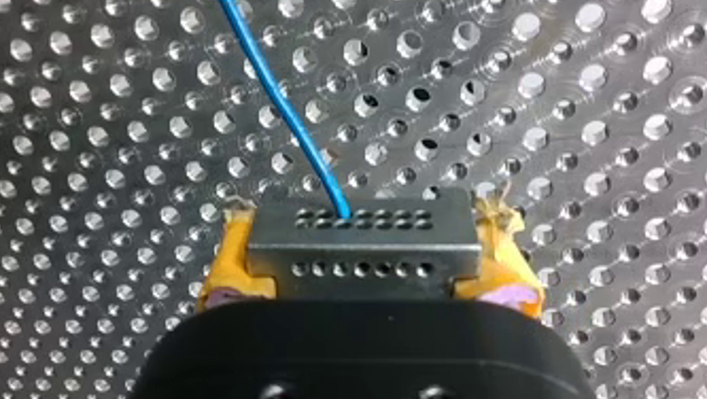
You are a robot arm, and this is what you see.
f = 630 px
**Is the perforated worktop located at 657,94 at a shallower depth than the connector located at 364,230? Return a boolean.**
false

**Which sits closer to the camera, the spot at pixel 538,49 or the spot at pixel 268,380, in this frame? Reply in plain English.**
The nearer to the camera, of the spot at pixel 538,49 and the spot at pixel 268,380, is the spot at pixel 268,380.

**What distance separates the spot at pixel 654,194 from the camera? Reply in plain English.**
Judging by eye, the spot at pixel 654,194 is 229 mm from the camera.

